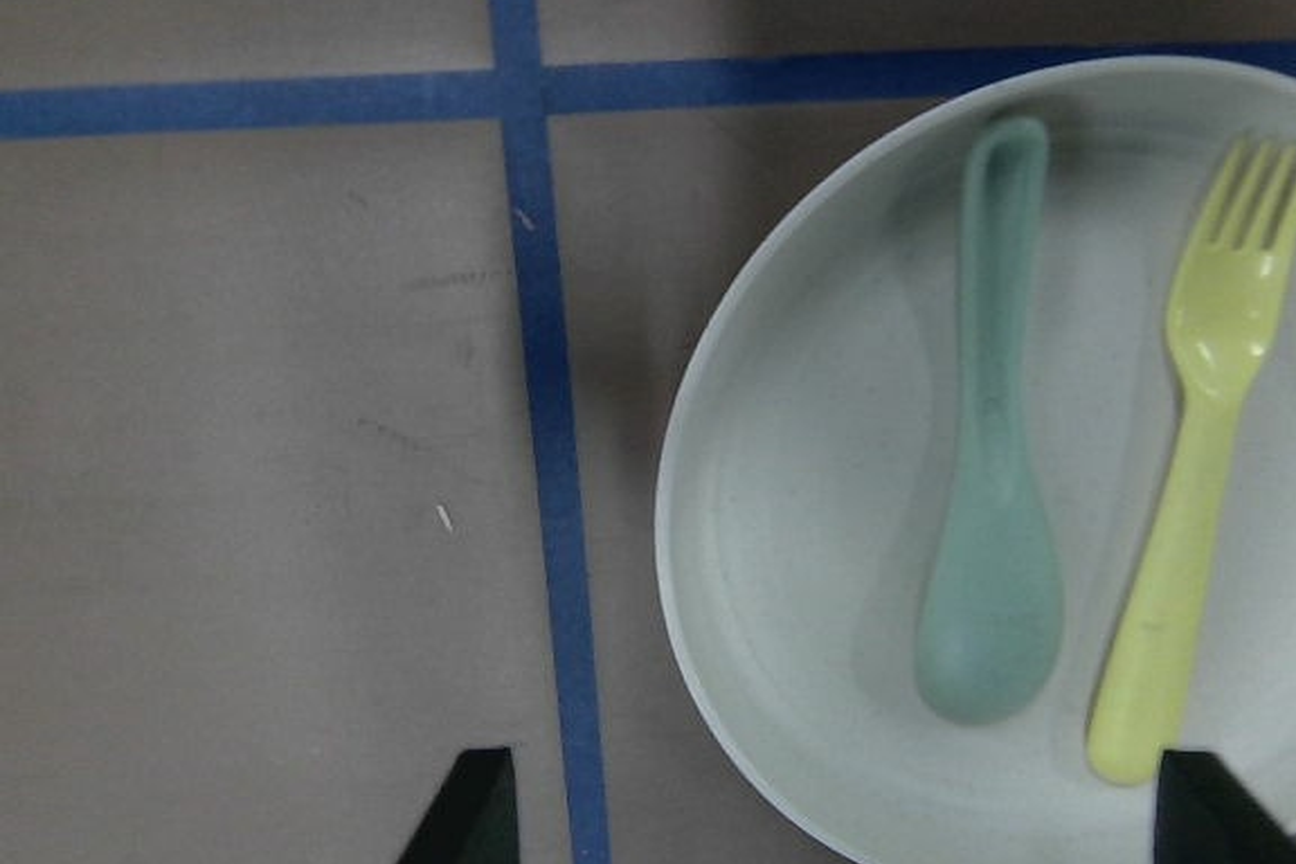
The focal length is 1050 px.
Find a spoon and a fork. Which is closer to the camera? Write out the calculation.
Spoon: pixel (986, 640), depth: about 26.0 cm
Fork: pixel (1227, 291), depth: about 23.4 cm
Depths: 23.4 < 26.0
Closer: fork
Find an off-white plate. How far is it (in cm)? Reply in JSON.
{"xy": [813, 426], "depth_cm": 25.6}
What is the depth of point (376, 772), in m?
0.28
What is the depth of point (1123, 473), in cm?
26.5
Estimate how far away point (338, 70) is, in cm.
22.7
